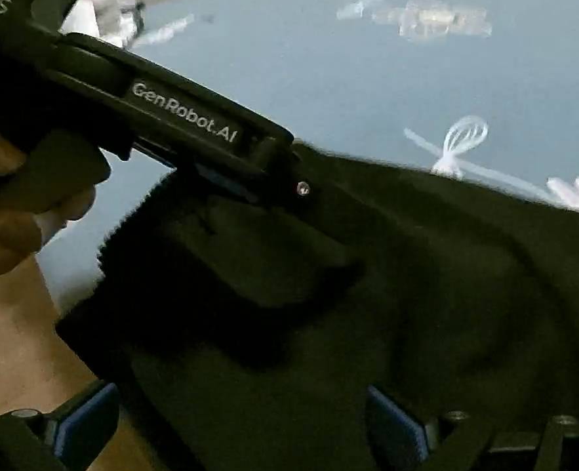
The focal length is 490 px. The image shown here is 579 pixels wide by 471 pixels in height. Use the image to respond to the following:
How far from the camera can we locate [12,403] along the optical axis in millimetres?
803

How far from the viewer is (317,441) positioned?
15.5 centimetres

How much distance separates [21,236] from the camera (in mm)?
168

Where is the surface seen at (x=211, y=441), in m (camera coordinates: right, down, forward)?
(-0.027, 0.073, 0.161)

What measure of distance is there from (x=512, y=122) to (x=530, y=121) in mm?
16

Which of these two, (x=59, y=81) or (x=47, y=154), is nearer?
(x=59, y=81)

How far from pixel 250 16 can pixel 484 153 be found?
554 mm

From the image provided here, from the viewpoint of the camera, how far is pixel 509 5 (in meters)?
0.645

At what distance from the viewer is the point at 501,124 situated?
36.1 cm

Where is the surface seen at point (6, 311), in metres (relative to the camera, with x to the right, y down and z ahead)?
(-0.671, 0.173, 1.013)

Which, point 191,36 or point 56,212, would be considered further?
point 191,36

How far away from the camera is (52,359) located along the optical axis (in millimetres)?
879

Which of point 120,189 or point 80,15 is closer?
point 120,189

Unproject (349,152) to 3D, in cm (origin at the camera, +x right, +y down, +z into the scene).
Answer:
(4.4, -6.1, 35.6)

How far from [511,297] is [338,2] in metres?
0.676

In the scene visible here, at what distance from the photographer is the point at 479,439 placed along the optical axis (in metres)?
0.081

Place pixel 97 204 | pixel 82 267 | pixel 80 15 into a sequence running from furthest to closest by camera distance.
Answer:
pixel 80 15 > pixel 97 204 > pixel 82 267

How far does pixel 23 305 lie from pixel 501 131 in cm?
106.1

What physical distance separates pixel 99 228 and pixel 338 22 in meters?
0.468

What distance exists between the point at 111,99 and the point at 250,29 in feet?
2.020

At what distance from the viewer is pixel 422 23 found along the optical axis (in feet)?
1.955

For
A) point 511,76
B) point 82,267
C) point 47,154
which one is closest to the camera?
point 47,154

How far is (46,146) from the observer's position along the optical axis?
16.0 centimetres
